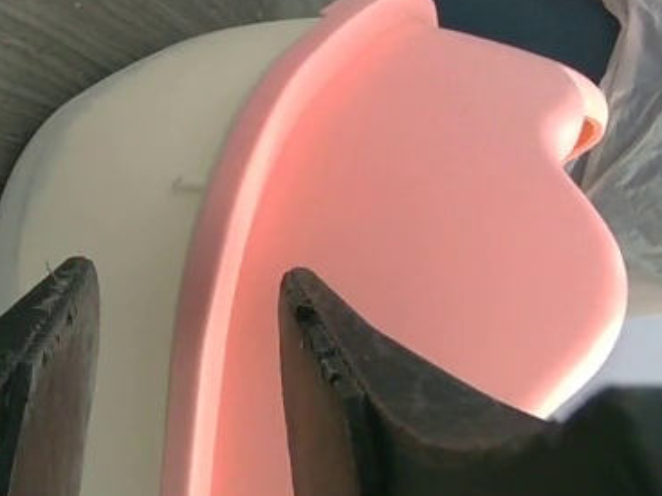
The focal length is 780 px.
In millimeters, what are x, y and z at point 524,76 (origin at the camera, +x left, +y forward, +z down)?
(-54, 230, -49)

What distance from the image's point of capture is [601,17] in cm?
52.5

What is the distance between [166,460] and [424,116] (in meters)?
0.104

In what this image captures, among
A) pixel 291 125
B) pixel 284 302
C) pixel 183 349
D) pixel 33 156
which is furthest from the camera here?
pixel 33 156

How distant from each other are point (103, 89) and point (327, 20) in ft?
0.218

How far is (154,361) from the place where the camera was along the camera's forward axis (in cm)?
17.5

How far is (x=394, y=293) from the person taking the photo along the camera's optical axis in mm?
174

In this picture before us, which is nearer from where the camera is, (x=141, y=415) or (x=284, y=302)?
(x=284, y=302)

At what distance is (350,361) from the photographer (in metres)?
0.095

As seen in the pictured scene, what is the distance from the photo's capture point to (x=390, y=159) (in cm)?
18.9

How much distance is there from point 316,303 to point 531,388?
2.79 inches

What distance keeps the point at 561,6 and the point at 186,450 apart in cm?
46.0

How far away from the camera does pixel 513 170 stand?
0.636ft

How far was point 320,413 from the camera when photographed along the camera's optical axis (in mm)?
94

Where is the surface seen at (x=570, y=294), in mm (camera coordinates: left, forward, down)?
(-50, 179, 10)

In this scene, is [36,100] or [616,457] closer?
[616,457]

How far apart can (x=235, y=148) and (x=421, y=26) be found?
4.12 inches

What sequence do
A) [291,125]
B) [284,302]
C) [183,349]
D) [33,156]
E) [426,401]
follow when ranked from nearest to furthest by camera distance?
1. [426,401]
2. [284,302]
3. [183,349]
4. [291,125]
5. [33,156]

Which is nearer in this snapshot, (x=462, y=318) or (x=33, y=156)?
(x=462, y=318)

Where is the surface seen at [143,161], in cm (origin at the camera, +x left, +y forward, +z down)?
(4.6, 18.8, -2.1)

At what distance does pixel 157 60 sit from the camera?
0.225m

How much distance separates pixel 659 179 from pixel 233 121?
1.315 feet

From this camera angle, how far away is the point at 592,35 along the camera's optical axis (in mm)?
524
